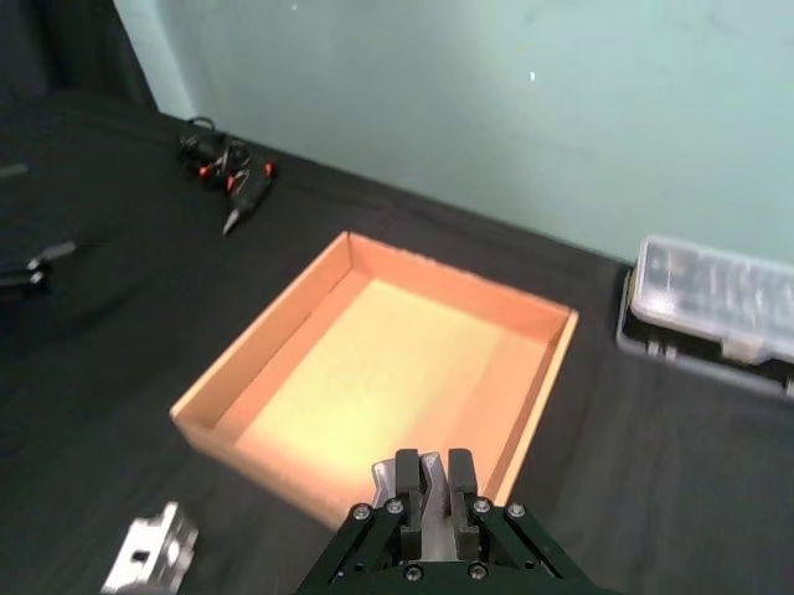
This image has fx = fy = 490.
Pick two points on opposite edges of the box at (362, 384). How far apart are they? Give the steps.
Real size: about 20.1 cm
Edges: (239, 337), (527, 447)
Apparent size = sqrt((527 - 239)^2 + (447 - 337)^2) = 308 px
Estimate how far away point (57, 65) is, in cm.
75.9
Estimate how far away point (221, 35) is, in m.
0.899
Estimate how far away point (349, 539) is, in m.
0.122
